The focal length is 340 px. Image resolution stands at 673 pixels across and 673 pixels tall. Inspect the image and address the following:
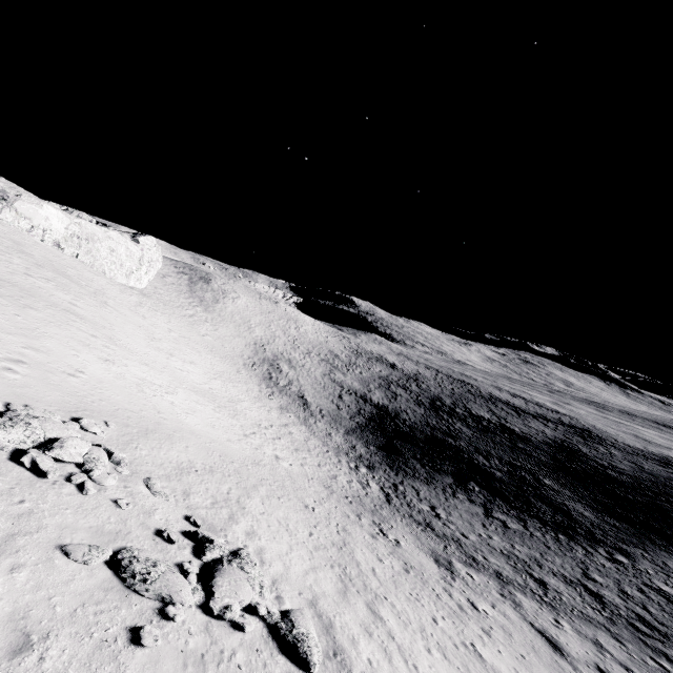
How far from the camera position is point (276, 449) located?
3003 centimetres

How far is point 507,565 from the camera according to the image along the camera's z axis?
76.7ft

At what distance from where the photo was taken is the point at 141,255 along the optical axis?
161 ft

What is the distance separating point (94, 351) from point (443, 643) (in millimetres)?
23165

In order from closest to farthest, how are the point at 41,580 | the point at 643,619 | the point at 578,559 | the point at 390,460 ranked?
1. the point at 41,580
2. the point at 643,619
3. the point at 578,559
4. the point at 390,460

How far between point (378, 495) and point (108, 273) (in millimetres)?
42919

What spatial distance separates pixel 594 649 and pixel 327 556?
13.6 meters

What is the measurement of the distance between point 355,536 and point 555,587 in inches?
544

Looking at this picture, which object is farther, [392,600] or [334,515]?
[334,515]

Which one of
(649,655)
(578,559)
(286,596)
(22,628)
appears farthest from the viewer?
(578,559)

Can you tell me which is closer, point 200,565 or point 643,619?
point 200,565

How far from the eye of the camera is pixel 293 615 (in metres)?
9.77

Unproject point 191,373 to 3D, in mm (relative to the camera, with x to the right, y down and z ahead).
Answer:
(-14690, 3793, 34188)

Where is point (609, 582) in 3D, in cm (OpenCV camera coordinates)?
(1948, 1752, 2402)

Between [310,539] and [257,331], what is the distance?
53043mm

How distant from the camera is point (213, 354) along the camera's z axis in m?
48.6

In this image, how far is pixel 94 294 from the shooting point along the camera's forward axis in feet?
107

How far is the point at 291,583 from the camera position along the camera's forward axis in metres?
11.9

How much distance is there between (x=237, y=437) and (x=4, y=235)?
90.2ft

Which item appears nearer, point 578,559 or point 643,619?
point 643,619

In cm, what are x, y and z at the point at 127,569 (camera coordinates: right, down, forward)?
(-513, 573, 827)

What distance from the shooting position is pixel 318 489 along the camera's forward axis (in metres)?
26.3

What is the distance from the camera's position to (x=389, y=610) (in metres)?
13.3
